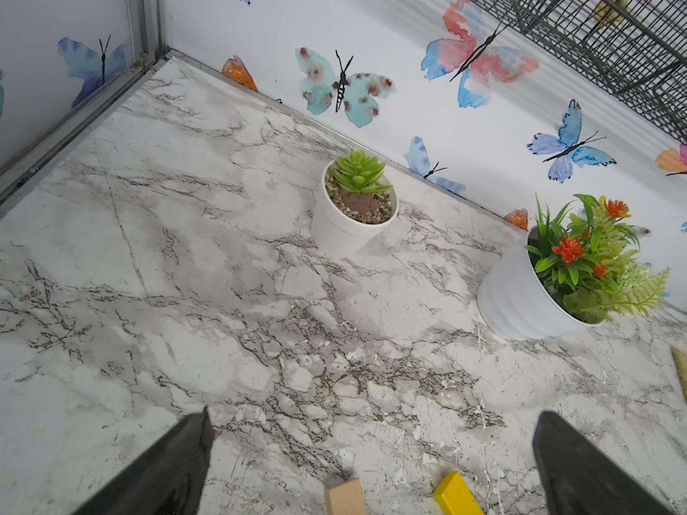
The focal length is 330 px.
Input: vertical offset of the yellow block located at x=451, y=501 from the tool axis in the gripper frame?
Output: 26.2 centimetres down
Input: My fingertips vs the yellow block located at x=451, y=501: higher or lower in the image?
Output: higher
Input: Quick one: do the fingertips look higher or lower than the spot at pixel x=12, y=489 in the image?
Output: higher
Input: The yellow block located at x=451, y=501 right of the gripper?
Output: yes
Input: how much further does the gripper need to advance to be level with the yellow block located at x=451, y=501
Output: 11.2 centimetres
